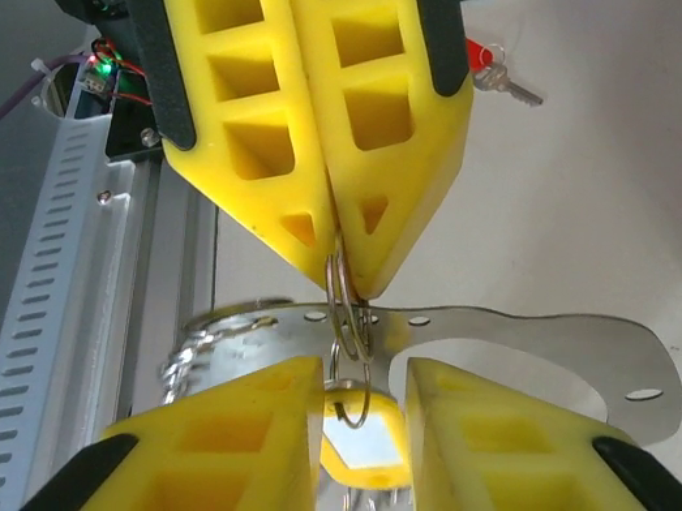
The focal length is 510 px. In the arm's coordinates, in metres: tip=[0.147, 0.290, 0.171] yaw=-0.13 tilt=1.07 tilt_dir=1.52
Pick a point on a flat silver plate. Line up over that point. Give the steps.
Flat silver plate: pixel (557, 344)
Going straight down, the gripper lands at: (412, 477)
Offset right in the image ≈ 0.038 m
Offset up in the image ≈ 0.009 m
Image right, in the arm's axes = (cos(yaw), sin(yaw)) = (cos(-0.13), sin(-0.13)) = (0.992, -0.130)
Image up, in the arm's axes = (-sin(yaw), cos(yaw)) = (0.130, 0.992)
Move = offset right × image right + offset up × image up = 0.038 × (0.992, -0.130) + 0.009 × (0.130, 0.992) = (0.039, 0.004) m
New position = tip + move = (0.147, 0.290) + (0.039, 0.004) = (0.186, 0.294) m
Distance to move = √(0.039² + 0.004²) = 0.039 m
Lined up before the move (within 0.02 m)? 0.039 ≥ 0.02, so no
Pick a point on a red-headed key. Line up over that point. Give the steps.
Red-headed key: pixel (481, 55)
Going straight down, the gripper lands at: (412, 477)
Offset right in the image ≈ 0.062 m
Offset up in the image ≈ 0.261 m
Image right, in the arm's axes = (cos(yaw), sin(yaw)) = (cos(-0.13), sin(-0.13)) = (0.992, -0.130)
Image up, in the arm's axes = (-sin(yaw), cos(yaw)) = (0.130, 0.992)
Move = offset right × image right + offset up × image up = 0.062 × (0.992, -0.130) + 0.261 × (0.130, 0.992) = (0.095, 0.251) m
New position = tip + move = (0.147, 0.290) + (0.095, 0.251) = (0.242, 0.541) m
Distance to move = √(0.095² + 0.251²) = 0.268 m
Lined up before the move (within 0.02 m)? 0.268 ≥ 0.02, so no
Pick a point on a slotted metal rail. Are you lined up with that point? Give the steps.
Slotted metal rail: pixel (42, 278)
Going straight down, the gripper lands at: (412, 477)
Offset right in the image ≈ -0.224 m
Offset up in the image ≈ 0.110 m
Image right, in the arm's axes = (cos(yaw), sin(yaw)) = (cos(-0.13), sin(-0.13)) = (0.992, -0.130)
Image up, in the arm's axes = (-sin(yaw), cos(yaw)) = (0.130, 0.992)
Move = offset right × image right + offset up × image up = -0.224 × (0.992, -0.130) + 0.110 × (0.130, 0.992) = (-0.208, 0.138) m
New position = tip + move = (0.147, 0.290) + (-0.208, 0.138) = (-0.061, 0.428) m
Distance to move = √((-0.208)² + 0.138²) = 0.250 m
Lined up (within 0.02 m)? 0.250 ≥ 0.02, so no
